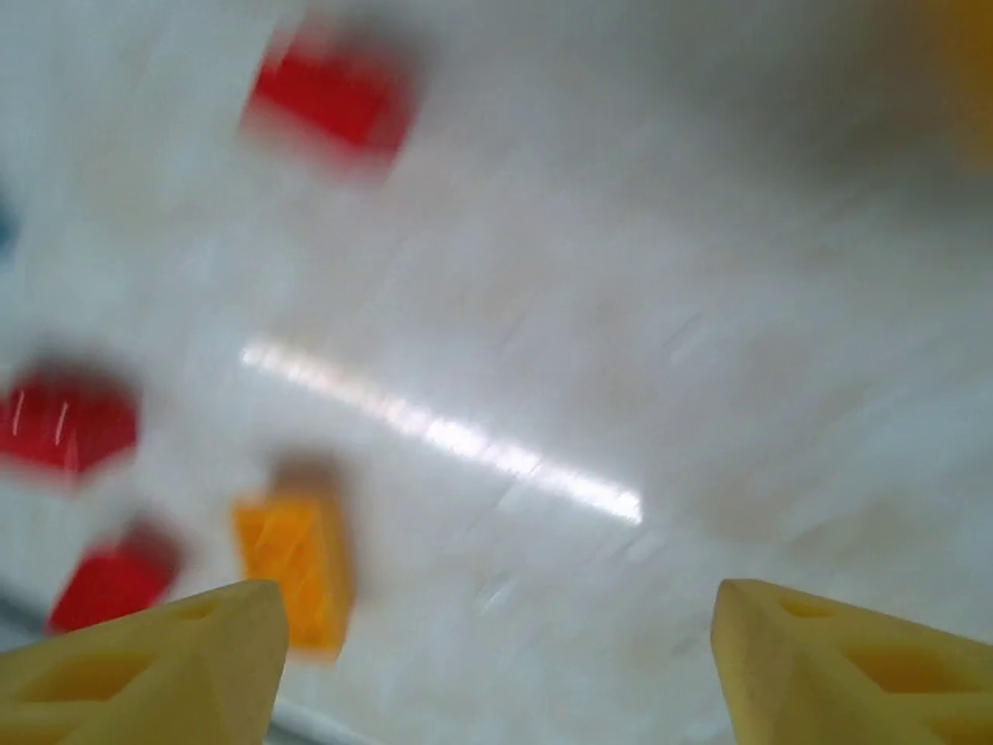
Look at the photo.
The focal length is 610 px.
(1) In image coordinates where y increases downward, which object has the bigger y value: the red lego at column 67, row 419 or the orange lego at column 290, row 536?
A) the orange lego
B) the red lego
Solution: A) the orange lego
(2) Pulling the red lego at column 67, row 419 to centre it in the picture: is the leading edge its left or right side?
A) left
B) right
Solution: B) right
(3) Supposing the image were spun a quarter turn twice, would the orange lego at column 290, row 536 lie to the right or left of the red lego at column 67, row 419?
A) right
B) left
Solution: B) left
